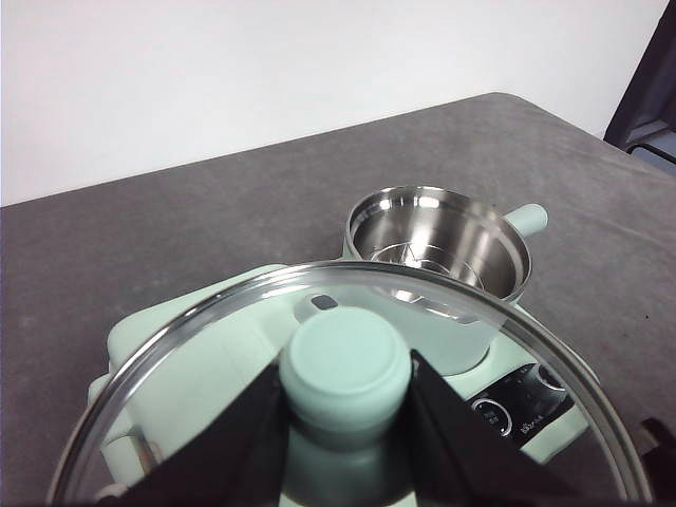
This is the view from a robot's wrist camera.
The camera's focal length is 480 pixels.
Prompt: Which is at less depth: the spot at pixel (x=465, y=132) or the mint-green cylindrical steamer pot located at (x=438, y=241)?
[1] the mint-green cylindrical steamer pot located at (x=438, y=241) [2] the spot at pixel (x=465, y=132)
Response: 1

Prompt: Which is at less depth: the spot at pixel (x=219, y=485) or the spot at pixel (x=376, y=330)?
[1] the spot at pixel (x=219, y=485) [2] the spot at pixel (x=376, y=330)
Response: 1

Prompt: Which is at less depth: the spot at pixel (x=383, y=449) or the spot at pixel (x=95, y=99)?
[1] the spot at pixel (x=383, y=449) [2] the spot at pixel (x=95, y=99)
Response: 1

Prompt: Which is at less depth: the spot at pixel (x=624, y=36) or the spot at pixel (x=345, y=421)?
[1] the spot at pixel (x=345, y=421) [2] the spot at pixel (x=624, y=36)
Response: 1

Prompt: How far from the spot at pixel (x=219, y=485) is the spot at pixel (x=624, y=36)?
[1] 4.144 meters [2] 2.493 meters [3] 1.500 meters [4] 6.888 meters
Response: 3

